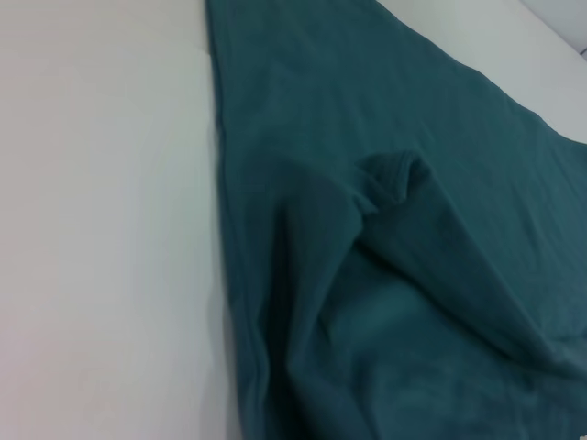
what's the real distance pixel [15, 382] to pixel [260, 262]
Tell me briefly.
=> 10.8 cm or so.
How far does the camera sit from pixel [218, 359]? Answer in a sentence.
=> Its depth is about 20.6 cm.
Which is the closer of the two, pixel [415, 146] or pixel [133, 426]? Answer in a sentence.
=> Pixel [133, 426] is closer to the camera.
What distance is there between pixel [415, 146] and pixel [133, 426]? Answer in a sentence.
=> It's about 28.9 cm.
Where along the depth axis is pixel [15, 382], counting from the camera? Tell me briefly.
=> Looks like 16.0 cm.
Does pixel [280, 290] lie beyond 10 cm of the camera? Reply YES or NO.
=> YES
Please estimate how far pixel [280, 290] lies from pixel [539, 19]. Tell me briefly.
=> About 89.8 cm, straight-line.
